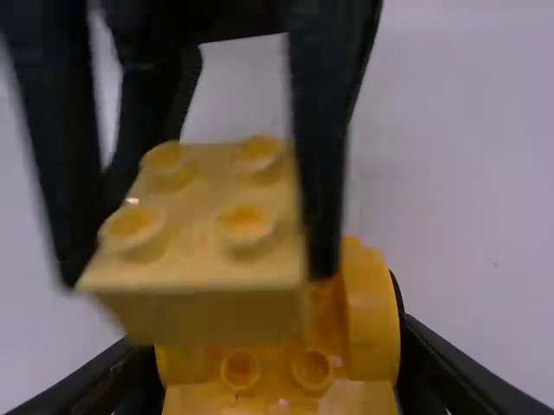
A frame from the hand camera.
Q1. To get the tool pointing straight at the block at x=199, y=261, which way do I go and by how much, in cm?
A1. 1.2 centimetres to the left; 4.5 centimetres up

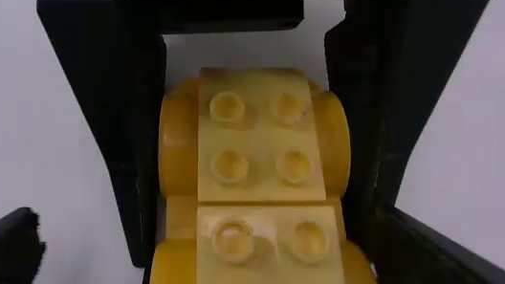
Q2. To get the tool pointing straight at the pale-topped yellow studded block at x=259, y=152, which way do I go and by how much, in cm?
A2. 1.4 centimetres to the right; 1.6 centimetres up

